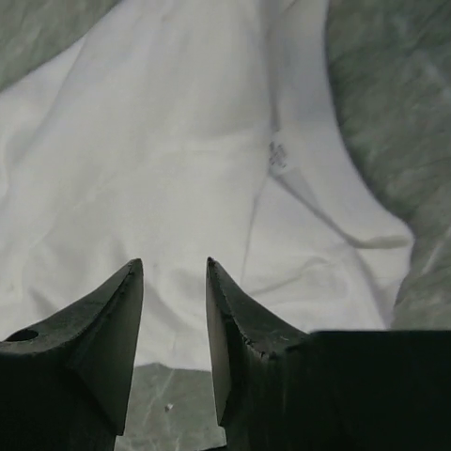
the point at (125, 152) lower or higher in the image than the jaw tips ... Higher.
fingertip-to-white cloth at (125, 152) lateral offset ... Left by 33 mm.
